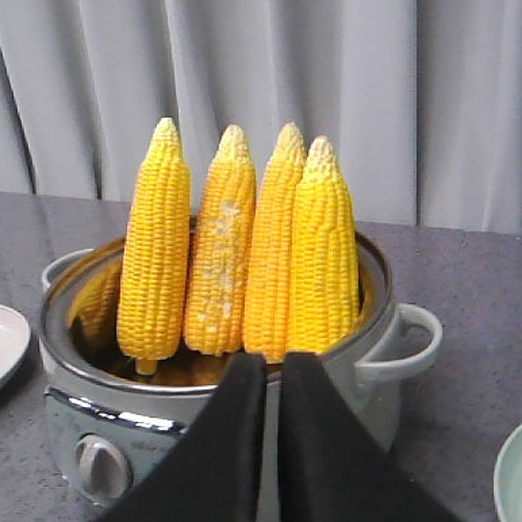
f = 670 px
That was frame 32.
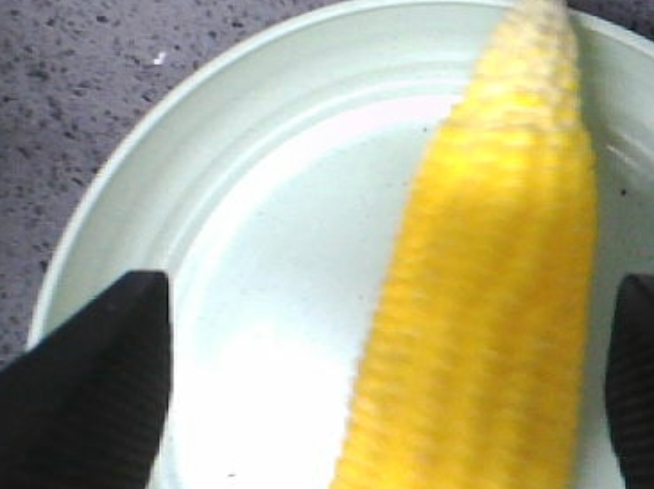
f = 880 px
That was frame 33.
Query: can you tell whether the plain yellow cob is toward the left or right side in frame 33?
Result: right
